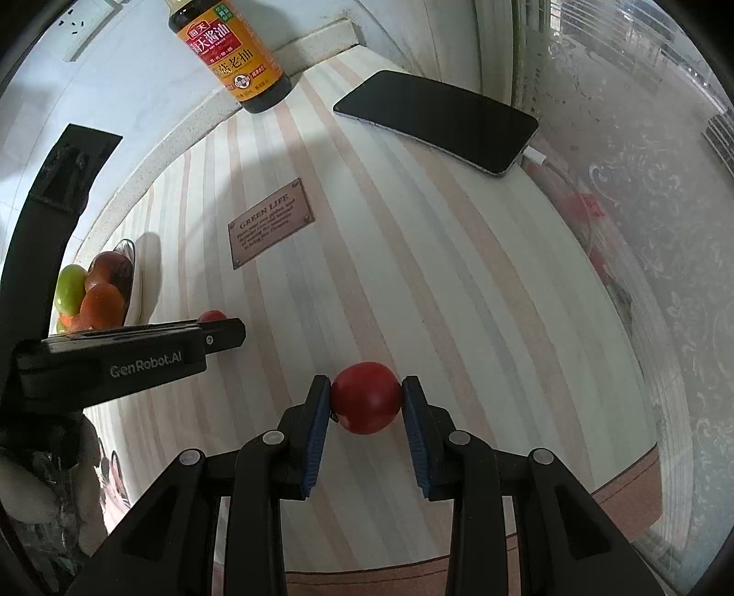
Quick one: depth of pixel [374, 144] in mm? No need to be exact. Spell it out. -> one hundred eighty-three millimetres
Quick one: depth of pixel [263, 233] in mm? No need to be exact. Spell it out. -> one hundred ninety-four millimetres
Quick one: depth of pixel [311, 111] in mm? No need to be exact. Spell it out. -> two hundred sixteen millimetres
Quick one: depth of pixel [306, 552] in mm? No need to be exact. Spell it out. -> one hundred thirty-four millimetres
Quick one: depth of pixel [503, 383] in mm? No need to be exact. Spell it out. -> one hundred twenty-eight millimetres
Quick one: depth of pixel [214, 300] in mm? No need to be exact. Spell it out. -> one hundred ninety-five millimetres
